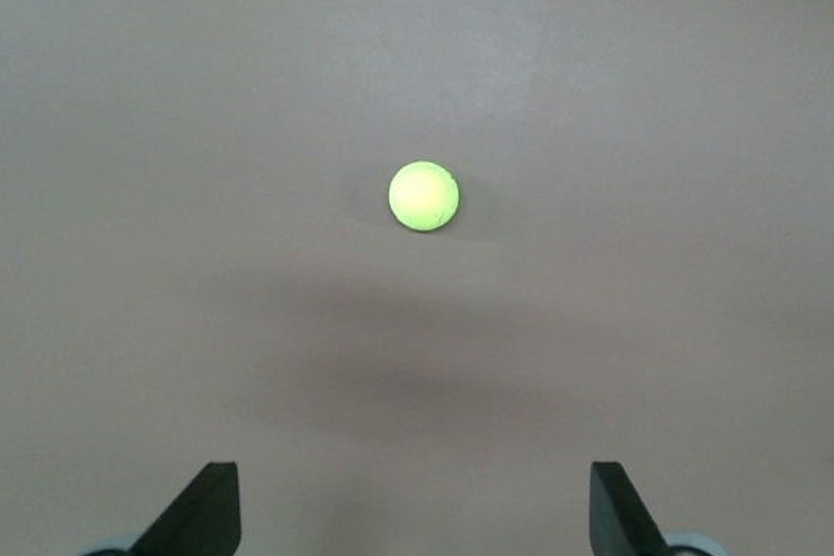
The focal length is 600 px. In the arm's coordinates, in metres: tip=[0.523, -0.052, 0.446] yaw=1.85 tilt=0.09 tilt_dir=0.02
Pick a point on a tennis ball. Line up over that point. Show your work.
Tennis ball: at (423, 193)
Going straight down, the gripper lands at: (454, 231)
Gap right in the picture ~ -0.026 m
Gap up in the picture ~ 0.042 m
Picture right, in the arm's axes = (cos(yaw), sin(yaw)) = (cos(1.85), sin(1.85)) = (-0.276, 0.961)
Picture up, in the arm's axes = (-sin(yaw), cos(yaw)) = (-0.961, -0.276)
Move = gap right * picture right + gap up * picture up = -0.026 * (-0.276, 0.961) + 0.042 * (-0.961, -0.276) = (-0.033, -0.037) m
New position = tip + move = (0.523, -0.052) + (-0.033, -0.037) = (0.490, -0.089) m
Distance to move = sqrt((-0.033)**2 + (-0.037)**2) = 0.050 m
Lined up before the move (within 0.02 m)? 0.050 >= 0.02, so no
